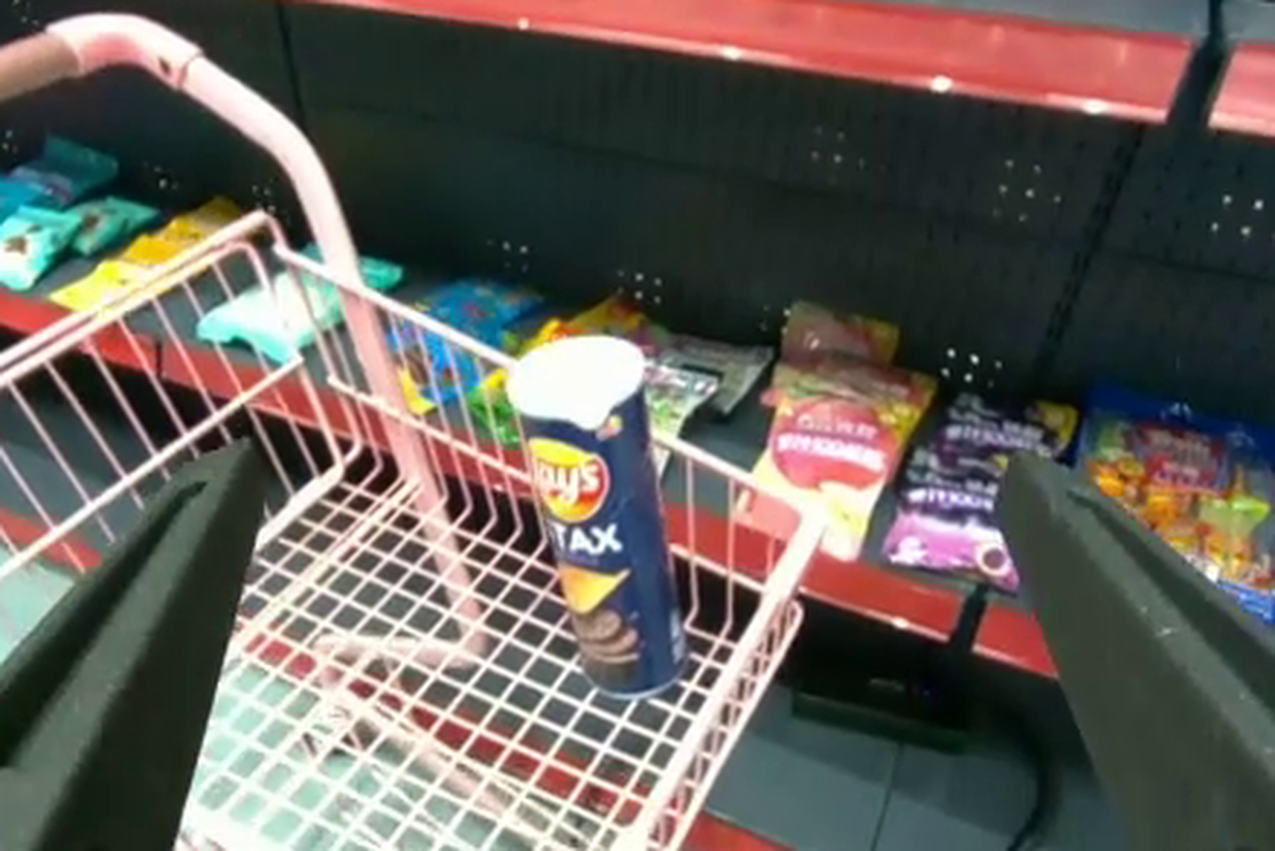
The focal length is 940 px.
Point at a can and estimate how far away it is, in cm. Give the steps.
Location: (602, 553)
Opposite edges: (545, 524), (660, 508)
Size in the image = sqrt((660 - 545)^2 + (524 - 508)^2) = 116 px
Real size: about 5.8 cm
Depth = focal length * real size / size in the image = 940 * 5.8 / 116 = 47.0 cm
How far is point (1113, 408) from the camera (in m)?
0.852
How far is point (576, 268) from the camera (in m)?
1.047
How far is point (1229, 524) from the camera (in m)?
0.751
